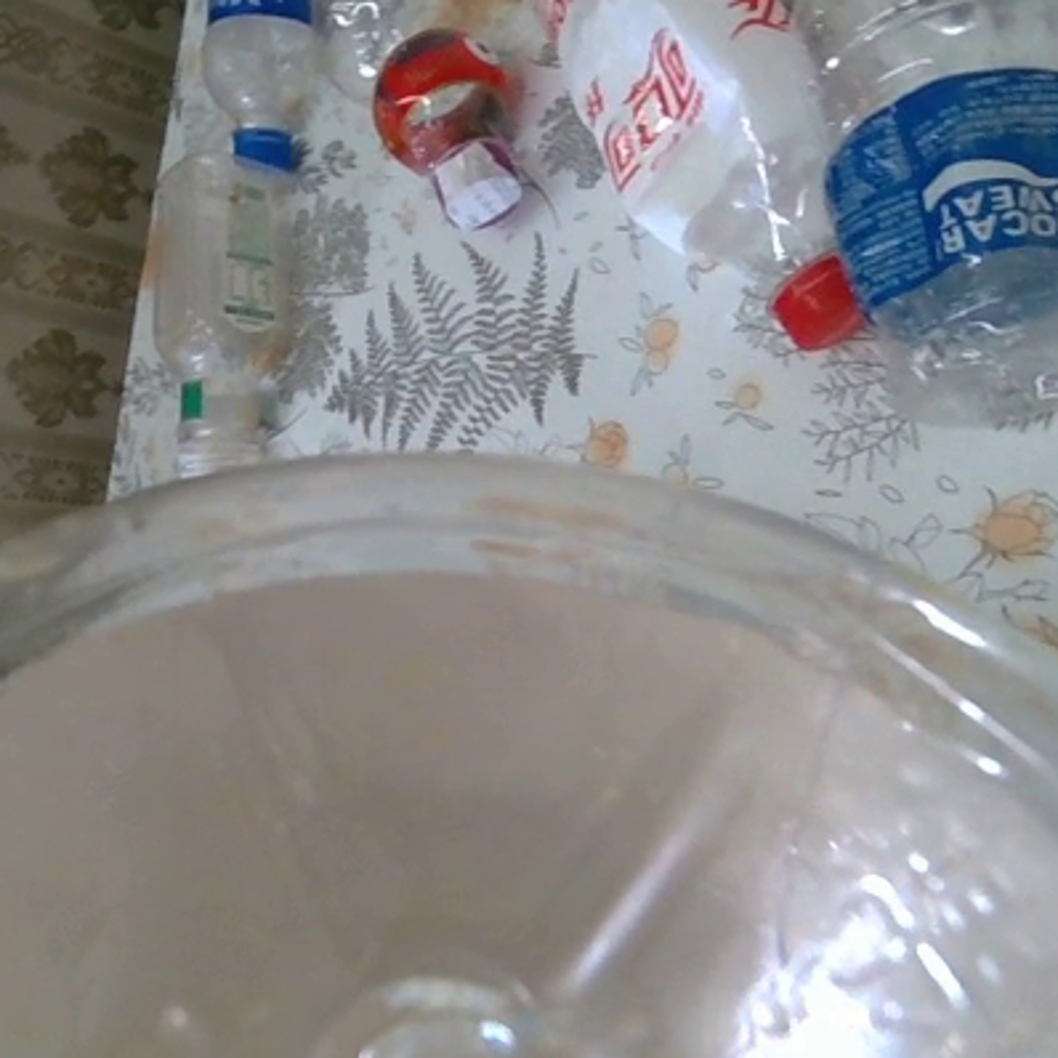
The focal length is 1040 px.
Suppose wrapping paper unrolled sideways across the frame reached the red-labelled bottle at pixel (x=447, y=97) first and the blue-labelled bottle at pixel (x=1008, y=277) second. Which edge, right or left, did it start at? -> Left.
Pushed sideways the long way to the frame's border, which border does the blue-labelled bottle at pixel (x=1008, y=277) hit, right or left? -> Left.
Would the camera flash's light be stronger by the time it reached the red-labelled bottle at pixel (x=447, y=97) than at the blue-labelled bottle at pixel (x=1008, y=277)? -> No.
